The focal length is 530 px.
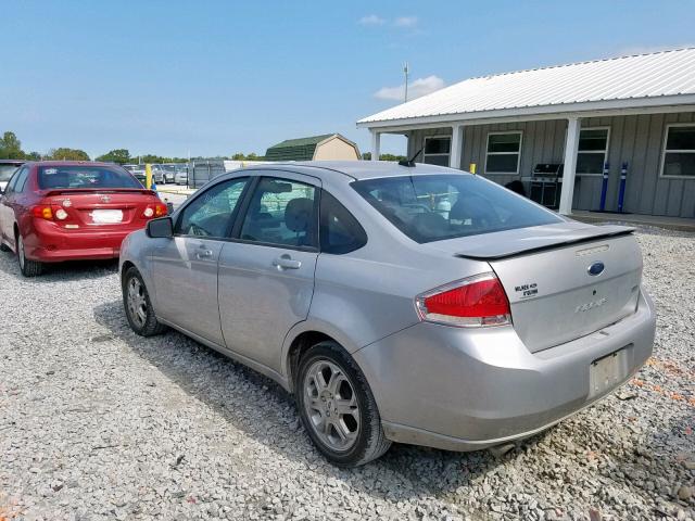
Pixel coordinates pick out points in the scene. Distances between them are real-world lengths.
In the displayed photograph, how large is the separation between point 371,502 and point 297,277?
3.91 feet

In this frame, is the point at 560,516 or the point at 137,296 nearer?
the point at 560,516

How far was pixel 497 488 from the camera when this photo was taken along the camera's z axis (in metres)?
2.59

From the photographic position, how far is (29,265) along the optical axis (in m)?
7.11

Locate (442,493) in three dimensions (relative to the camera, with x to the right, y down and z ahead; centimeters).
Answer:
(46, 114, 258)

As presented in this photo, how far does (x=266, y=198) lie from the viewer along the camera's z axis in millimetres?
3463

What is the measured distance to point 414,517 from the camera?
94.9 inches

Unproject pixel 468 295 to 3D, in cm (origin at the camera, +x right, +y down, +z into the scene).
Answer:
(51, 15, 221)

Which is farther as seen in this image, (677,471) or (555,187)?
(555,187)

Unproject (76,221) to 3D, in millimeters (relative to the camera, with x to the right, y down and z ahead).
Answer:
(-3502, -498, 6852)

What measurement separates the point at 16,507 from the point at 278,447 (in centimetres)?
128

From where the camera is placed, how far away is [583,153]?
14.6m

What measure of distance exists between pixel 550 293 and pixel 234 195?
2291 millimetres

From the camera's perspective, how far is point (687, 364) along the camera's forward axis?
13.3ft

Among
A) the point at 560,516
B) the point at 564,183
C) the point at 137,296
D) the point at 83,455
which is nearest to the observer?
the point at 560,516

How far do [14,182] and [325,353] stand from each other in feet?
24.7

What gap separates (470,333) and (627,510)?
115cm

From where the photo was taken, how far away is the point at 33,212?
22.2 feet

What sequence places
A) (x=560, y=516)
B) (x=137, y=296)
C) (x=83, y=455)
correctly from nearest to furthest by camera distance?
1. (x=560, y=516)
2. (x=83, y=455)
3. (x=137, y=296)

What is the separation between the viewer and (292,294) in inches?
115

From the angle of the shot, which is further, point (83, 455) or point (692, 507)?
point (83, 455)

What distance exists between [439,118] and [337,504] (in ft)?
46.6

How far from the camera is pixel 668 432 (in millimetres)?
3057
